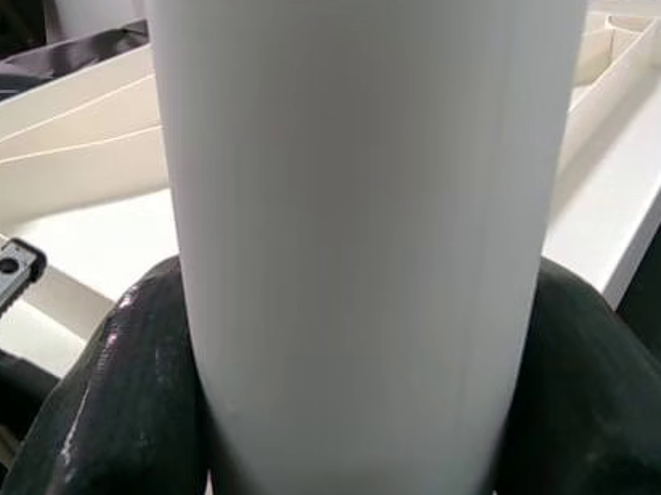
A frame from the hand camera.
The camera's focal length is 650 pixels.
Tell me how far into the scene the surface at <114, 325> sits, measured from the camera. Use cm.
approx. 6.6 centimeters
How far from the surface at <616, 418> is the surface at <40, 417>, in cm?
approx. 5.2 centimeters
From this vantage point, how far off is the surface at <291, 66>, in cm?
approx. 5.0 centimeters
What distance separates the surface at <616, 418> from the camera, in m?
approx. 0.059 meters
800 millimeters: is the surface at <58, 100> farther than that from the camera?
no
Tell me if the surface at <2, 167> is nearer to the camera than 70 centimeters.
yes
